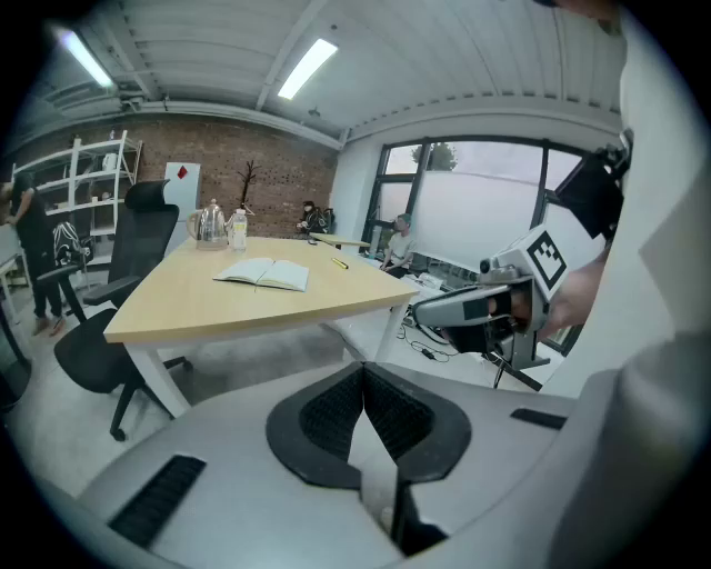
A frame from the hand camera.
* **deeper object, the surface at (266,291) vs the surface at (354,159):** the surface at (354,159)
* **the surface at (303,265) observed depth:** 0.7 m
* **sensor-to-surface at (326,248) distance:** 1.1 m
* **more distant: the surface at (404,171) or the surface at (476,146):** the surface at (404,171)
